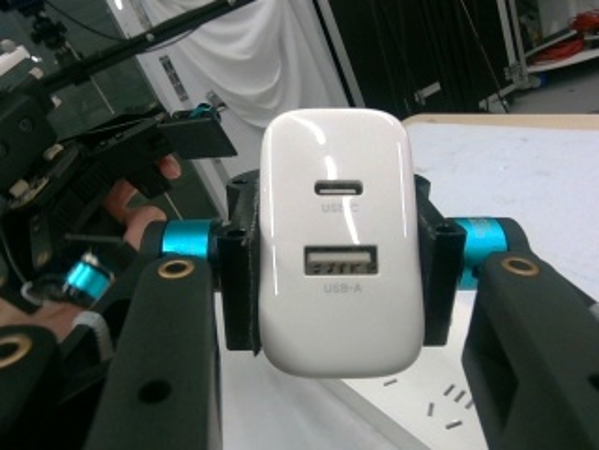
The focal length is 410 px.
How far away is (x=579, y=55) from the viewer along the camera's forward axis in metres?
2.41

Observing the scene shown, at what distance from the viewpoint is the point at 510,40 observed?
2440mm

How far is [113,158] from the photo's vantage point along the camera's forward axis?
214 mm

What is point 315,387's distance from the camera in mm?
283

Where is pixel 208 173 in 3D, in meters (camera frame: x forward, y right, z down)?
(1.854, -0.415, -0.235)

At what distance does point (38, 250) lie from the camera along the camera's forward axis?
0.17 m

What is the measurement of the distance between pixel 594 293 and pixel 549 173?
0.17 meters

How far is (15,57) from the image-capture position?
0.649ft

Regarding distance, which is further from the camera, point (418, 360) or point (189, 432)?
point (418, 360)

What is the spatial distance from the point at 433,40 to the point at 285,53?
24.24 inches

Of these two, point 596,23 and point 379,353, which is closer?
point 379,353

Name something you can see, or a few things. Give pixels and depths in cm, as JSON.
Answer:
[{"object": "white charger", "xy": [336, 240], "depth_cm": 9.2}]

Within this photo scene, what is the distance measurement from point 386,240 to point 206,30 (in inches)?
67.83

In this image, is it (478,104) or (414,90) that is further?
(478,104)

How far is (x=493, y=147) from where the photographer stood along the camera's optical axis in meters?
0.50

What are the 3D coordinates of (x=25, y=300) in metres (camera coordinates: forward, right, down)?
(0.168, -0.115, 0.032)

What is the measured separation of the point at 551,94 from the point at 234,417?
9.122ft

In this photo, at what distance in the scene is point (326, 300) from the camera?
90mm
